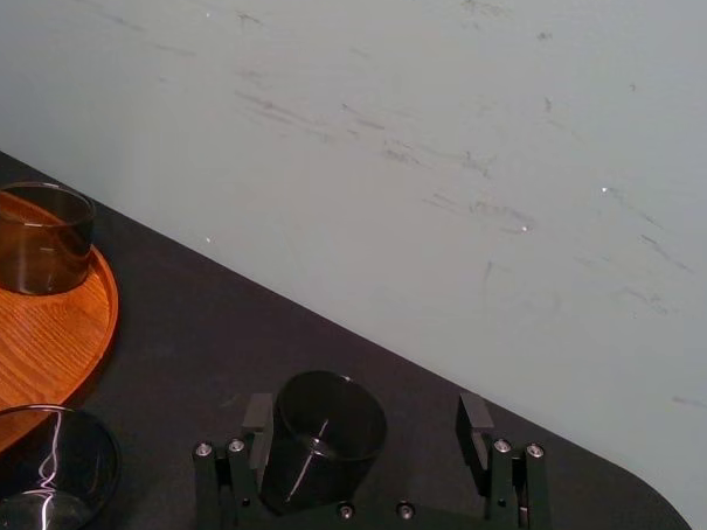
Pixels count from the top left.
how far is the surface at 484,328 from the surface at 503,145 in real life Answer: About 163 mm apart.
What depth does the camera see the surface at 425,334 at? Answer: The camera is 439 mm from the surface at 425,334.
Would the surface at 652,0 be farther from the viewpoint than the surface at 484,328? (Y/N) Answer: N
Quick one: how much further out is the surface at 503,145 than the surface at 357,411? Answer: 77 mm more distance.
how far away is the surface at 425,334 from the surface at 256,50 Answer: They're about 298 mm apart.
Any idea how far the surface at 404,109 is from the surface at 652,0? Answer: Around 180 mm.
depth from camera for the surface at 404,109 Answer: Approximately 379 mm.
